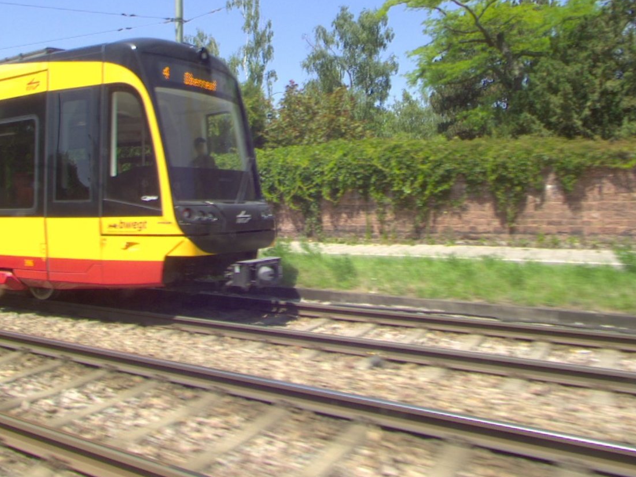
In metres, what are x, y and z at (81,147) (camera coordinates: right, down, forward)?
(-2.96, -1.09, 6.87)

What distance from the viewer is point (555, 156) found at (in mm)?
13382

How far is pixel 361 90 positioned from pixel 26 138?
27.9 m

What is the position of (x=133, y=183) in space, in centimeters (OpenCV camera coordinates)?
(-221, -63, 663)

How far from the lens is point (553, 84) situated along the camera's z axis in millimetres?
22934

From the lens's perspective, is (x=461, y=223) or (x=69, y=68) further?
(x=461, y=223)

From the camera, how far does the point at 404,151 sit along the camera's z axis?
14.9 metres

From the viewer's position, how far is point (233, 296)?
27.5 ft

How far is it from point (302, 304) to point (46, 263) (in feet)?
11.2

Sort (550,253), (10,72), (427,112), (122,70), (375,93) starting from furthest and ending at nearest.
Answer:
(427,112) > (375,93) > (550,253) > (10,72) > (122,70)

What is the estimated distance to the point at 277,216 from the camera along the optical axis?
7.37 metres

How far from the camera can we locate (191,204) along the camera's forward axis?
6428 millimetres

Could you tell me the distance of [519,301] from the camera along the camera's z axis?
7.45 meters

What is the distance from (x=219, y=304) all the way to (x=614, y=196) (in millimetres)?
9547

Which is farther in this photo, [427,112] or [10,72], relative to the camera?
[427,112]

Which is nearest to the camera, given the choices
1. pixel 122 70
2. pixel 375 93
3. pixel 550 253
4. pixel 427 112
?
pixel 122 70

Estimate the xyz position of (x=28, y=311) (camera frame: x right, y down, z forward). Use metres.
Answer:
(-4.23, 1.03, 8.06)

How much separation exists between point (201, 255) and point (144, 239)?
77 centimetres

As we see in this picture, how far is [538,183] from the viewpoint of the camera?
13.7 meters

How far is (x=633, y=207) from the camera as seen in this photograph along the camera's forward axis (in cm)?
1304

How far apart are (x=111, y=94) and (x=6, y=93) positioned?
2.04 metres

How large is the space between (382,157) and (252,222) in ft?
29.1

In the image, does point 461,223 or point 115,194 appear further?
point 461,223
